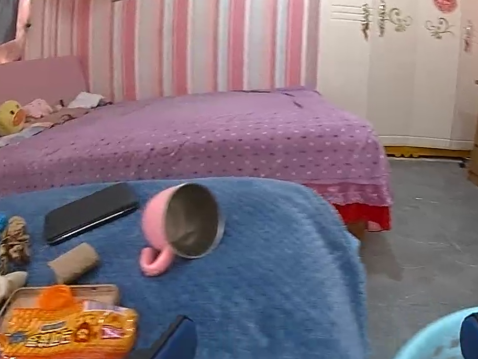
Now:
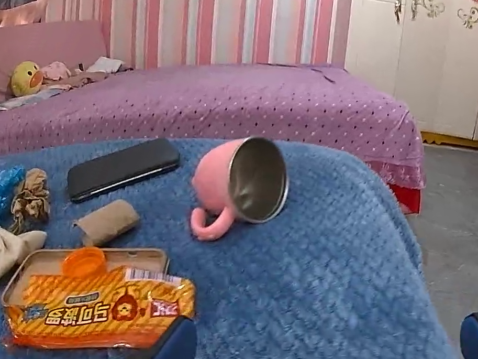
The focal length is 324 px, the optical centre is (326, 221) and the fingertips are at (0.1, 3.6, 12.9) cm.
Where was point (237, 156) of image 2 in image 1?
[174, 201]
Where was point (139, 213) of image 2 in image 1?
[99, 253]
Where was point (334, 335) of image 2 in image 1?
[241, 353]
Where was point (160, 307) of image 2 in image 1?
[108, 331]
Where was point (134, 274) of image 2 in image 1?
[90, 306]
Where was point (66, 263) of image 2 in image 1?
[41, 298]
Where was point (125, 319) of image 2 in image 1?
[82, 341]
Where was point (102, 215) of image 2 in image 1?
[69, 257]
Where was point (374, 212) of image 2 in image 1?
[303, 240]
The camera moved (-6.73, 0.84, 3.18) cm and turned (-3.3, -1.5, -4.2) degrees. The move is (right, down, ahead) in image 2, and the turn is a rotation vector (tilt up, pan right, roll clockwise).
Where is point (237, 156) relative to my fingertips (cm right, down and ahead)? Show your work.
Match in image 1: (174, 201)
Lens distortion: too large to triangulate
Estimated depth ≈ 29.3 cm
Right of the camera ≈ -8.4 cm
Down from the camera ≈ -6.1 cm
Offset = (right, down, depth) - fingertips = (-8.4, -6.1, 29.3) - (0.1, 3.6, 12.9) = (-8.5, -9.7, 16.4) cm
Would closing now pinch that exact spot? no
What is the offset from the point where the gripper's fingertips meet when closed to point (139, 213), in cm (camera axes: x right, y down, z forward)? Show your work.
Match in image 1: (99, 253)
Lens distortion: too large to triangulate
Estimated depth ≈ 28.8 cm
Right of the camera ≈ -19.0 cm
Down from the camera ≈ -0.9 cm
Offset = (right, down, depth) - fingertips = (-19.0, -0.9, 28.8) - (0.1, 3.6, 12.9) = (-19.1, -4.5, 15.9) cm
Would closing now pinch that exact spot? no
